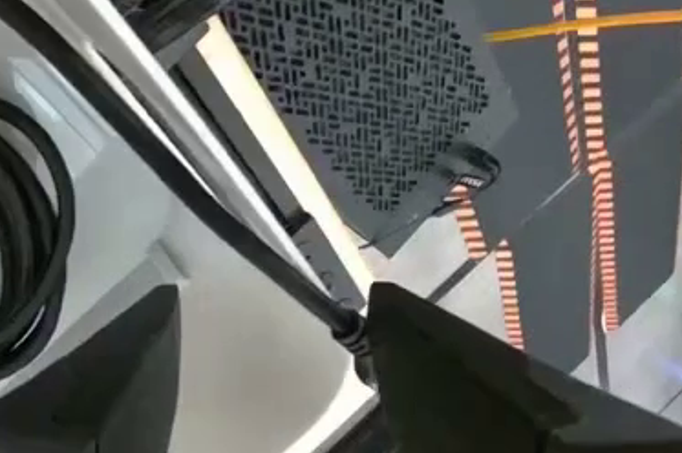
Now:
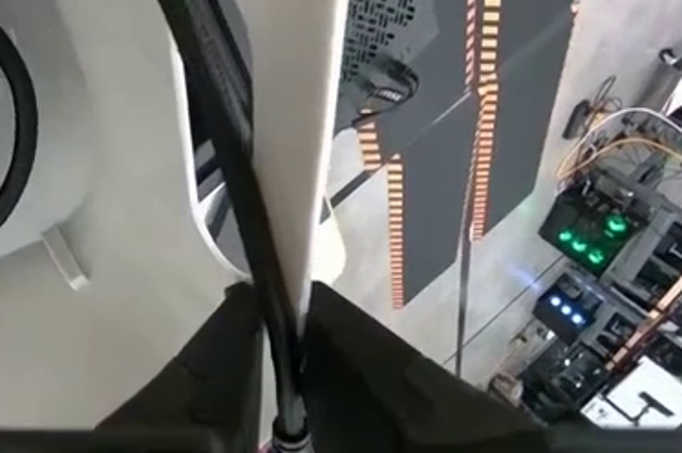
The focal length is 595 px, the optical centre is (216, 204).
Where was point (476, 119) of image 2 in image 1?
[590, 199]
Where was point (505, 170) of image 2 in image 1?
[635, 252]
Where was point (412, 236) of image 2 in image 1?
[533, 328]
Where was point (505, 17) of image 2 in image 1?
[605, 92]
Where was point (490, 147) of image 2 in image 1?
[613, 227]
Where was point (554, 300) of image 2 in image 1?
out of view
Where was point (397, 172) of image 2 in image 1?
[507, 259]
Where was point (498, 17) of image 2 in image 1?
[599, 93]
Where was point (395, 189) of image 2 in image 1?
[507, 276]
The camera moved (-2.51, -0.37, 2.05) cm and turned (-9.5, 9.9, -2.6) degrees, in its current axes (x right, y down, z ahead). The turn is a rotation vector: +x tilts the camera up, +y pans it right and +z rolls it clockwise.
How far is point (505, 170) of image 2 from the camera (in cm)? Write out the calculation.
Match in image 1: (635, 252)
Lens distortion: small
Without the rotation = (635, 252) rotated by (9.5, -9.9, 2.6) degrees = (496, 168)
Disparity in x = 496 - 505 = -9 px, too small to triangulate
Estimated depth ≈ 283.9 cm
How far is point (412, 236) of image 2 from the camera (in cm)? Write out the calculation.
Match in image 1: (533, 328)
Lens distortion: small
Without the rotation = (533, 328) rotated by (9.5, -9.9, 2.6) degrees = (403, 233)
Disparity in x = 403 - 412 = -9 px, too small to triangulate
Estimated depth ≈ 266.6 cm
